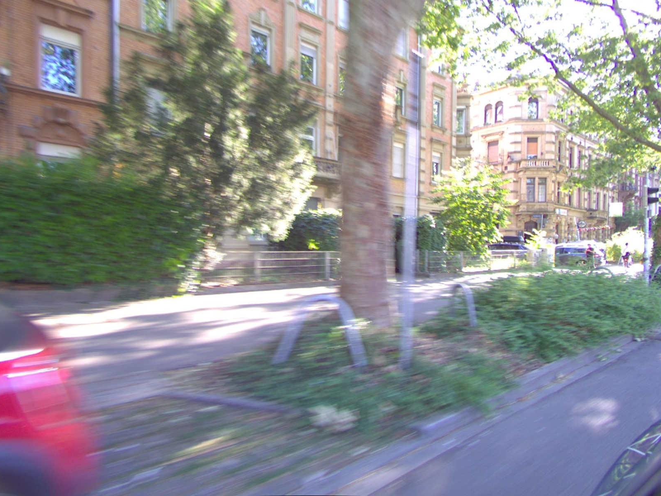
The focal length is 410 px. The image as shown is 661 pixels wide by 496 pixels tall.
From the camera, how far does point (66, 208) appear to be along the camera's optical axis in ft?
24.7

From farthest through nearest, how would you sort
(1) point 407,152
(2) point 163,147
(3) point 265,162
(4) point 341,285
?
(3) point 265,162 → (2) point 163,147 → (4) point 341,285 → (1) point 407,152

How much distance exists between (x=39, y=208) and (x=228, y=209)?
5.06 m

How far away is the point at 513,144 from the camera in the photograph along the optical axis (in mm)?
39136

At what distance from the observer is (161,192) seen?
9638 mm

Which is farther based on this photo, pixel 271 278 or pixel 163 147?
pixel 271 278

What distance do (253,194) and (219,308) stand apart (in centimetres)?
350

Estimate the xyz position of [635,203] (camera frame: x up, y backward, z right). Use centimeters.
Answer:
(515, -5158, 3680)

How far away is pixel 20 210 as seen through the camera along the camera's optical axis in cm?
706

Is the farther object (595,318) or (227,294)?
(227,294)

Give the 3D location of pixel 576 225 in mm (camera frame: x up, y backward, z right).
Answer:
(2091, -40662, 23587)

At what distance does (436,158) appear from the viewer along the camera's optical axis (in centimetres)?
2678

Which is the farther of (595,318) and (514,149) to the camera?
(514,149)

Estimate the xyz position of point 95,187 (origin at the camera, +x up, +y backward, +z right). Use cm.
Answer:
(114, -782, -462)

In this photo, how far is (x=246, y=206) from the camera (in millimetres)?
10227

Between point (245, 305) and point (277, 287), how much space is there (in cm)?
276

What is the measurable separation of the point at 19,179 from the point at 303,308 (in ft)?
18.3

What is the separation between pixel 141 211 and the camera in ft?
27.9

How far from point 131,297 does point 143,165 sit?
2.90m

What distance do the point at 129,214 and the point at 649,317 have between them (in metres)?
9.85

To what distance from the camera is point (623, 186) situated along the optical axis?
52.8 meters

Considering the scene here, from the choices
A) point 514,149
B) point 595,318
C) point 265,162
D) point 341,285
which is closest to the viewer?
point 341,285

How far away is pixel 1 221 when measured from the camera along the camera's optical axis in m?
6.86
